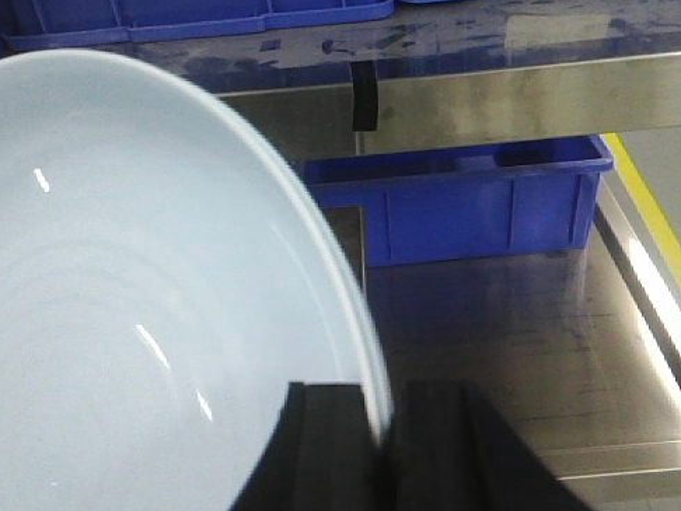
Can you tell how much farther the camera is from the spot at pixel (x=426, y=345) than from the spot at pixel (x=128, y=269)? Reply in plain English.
Roughly 85.9 cm.
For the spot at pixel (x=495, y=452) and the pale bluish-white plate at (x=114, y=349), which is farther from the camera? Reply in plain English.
The pale bluish-white plate at (x=114, y=349) is more distant.
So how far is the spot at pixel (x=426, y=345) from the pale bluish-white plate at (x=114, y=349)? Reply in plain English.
About 88.5 cm apart.
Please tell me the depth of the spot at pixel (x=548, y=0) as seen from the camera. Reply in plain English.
The depth is 62.5 cm.
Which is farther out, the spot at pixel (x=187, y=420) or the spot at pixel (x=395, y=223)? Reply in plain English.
The spot at pixel (x=395, y=223) is farther.
